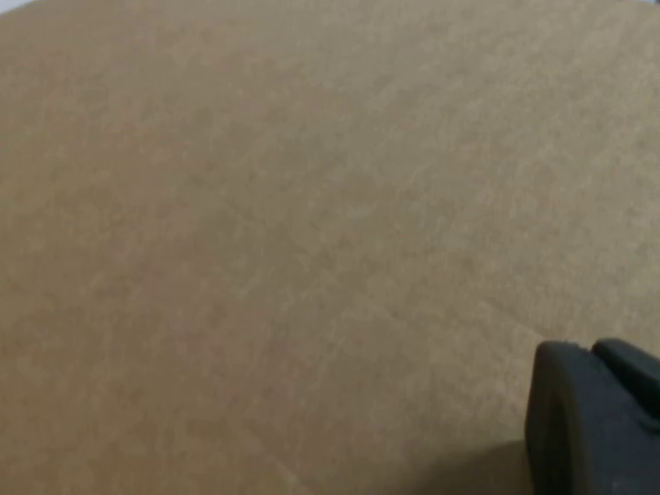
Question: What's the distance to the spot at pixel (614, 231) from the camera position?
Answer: 15.8 centimeters

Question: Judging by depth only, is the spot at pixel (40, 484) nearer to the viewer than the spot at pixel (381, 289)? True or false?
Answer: true

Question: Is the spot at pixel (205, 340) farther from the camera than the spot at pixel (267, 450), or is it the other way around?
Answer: the spot at pixel (205, 340)

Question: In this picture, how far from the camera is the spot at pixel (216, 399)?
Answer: 13.6 centimeters

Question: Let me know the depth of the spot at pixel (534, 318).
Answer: 14.2 centimeters

